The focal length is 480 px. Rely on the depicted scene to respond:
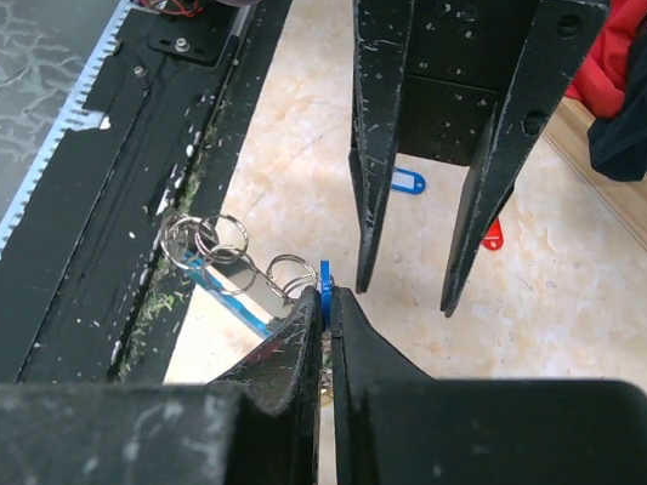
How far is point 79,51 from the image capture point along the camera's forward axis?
18.52 inches

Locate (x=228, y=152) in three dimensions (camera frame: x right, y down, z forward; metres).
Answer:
(-0.091, -0.087, 0.461)

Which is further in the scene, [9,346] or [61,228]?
[61,228]

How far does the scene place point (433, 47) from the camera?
0.178 m

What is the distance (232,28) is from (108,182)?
212mm

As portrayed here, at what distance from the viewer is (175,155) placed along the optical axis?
44.5 cm

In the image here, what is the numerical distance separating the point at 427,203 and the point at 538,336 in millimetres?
156

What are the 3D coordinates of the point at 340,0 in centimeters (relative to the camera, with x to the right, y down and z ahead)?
(2.0, -27.6, 53.5)

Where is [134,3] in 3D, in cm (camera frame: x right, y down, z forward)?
(-20.0, -25.3, 50.2)

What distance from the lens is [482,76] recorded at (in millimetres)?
183

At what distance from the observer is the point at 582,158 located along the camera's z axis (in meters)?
0.465

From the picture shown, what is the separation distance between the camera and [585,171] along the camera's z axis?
47.1cm

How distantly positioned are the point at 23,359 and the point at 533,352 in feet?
1.352

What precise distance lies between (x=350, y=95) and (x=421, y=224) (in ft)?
0.517

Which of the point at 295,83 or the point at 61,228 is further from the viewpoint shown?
the point at 295,83

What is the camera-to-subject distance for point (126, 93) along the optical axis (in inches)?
18.02

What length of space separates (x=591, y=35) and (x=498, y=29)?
0.104ft

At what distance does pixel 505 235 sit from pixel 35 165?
43.1 cm

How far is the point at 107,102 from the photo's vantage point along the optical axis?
452 millimetres

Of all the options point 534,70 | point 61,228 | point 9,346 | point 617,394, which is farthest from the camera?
point 61,228

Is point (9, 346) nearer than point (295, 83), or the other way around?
point (9, 346)

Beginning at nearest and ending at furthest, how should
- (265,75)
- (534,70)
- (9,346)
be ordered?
(534,70) < (9,346) < (265,75)

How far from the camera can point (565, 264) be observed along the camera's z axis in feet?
1.448
